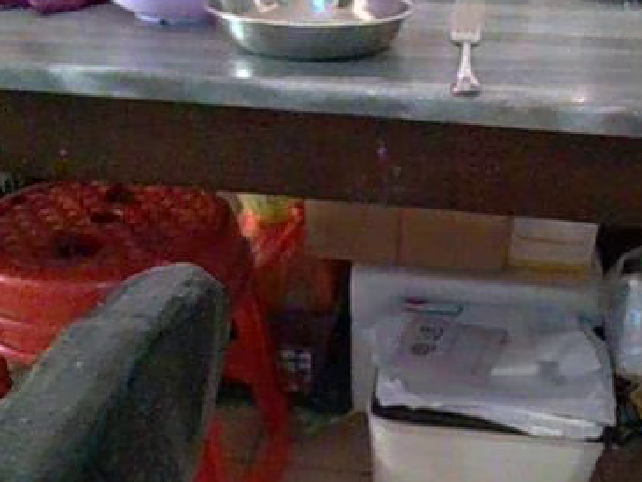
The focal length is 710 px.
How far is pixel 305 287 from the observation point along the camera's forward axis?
1158 mm

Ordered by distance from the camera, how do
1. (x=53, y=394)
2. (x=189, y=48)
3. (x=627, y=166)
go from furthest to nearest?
(x=189, y=48)
(x=627, y=166)
(x=53, y=394)

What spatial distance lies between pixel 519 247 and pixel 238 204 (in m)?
0.44

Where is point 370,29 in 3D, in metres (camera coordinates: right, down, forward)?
(0.035, -0.145, 0.500)

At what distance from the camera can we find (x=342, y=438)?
1.16 meters

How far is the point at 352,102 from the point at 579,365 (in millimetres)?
583

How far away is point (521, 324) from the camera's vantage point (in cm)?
96.9

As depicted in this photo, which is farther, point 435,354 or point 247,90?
point 435,354

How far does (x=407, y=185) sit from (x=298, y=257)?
24.71 inches

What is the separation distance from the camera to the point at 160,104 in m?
0.53

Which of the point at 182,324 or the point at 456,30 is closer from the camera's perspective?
the point at 182,324

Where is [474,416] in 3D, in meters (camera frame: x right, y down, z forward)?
(0.190, 0.217, 0.861)

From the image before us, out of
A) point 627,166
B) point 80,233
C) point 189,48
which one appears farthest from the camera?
point 80,233

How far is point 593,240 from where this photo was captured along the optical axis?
1.03m

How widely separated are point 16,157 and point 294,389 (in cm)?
72.3

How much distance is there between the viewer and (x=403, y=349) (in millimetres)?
943

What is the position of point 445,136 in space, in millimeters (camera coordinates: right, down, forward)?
(88, -73, 497)

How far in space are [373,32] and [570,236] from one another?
2.079ft

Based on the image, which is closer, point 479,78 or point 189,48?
point 479,78

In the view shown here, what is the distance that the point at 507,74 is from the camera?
0.49 m

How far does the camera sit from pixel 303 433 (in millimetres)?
1174

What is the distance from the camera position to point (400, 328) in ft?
3.21

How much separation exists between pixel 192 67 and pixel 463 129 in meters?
0.19
